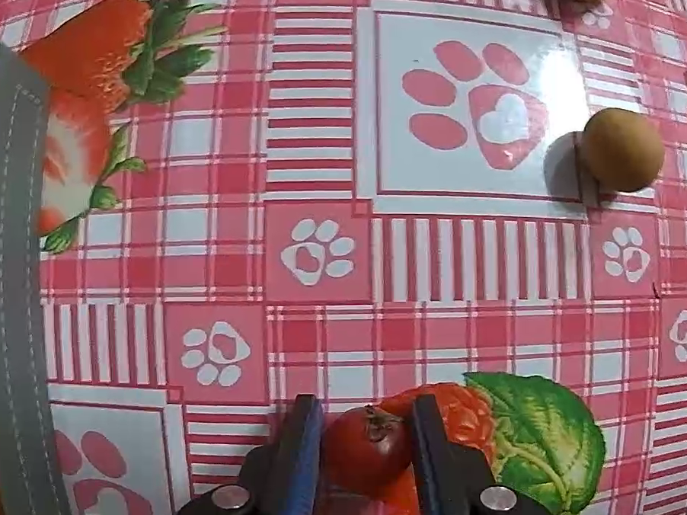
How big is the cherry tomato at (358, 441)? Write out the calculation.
True span ≈ 2.1 cm
Opposite edges: (336, 419), (396, 479)
Apparent span = √((396 − 336)² + (479 − 419)²) = 85 px
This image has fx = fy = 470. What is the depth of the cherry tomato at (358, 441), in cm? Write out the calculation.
Distance = focal length × true span / apparent span = 470 × 2.1 / 85 = 11.6 cm
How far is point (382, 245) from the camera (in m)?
0.130
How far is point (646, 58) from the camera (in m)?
0.141
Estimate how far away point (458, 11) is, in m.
0.134
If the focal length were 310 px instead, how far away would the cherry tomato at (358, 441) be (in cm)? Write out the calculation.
Distance = focal length × true span / apparent span = 310 × 2.1 / 85 = 7.7 cm
